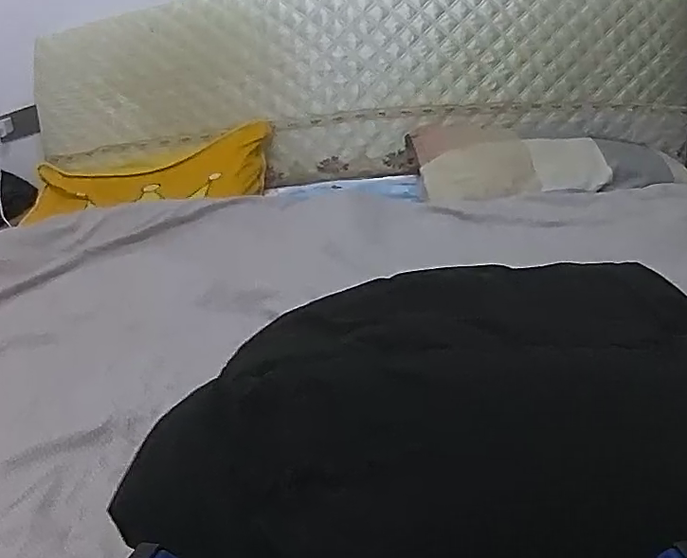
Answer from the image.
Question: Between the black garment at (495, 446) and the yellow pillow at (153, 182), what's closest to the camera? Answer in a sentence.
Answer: Out of the black garment at (495, 446) and the yellow pillow at (153, 182), closest to the camera is the black garment.

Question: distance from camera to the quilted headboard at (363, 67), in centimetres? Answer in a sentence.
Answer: From the viewpoint of this photo, the quilted headboard at (363, 67) is 139.0 centimetres away.

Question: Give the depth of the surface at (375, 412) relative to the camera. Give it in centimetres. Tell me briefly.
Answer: The depth of the surface at (375, 412) is 33.6 centimetres.

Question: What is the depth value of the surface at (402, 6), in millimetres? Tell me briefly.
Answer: The depth of the surface at (402, 6) is 1334 millimetres.

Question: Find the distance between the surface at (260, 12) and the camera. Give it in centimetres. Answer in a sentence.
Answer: Looking through the camera, the surface at (260, 12) is about 134.3 centimetres away.

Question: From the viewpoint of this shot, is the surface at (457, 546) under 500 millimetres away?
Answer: yep

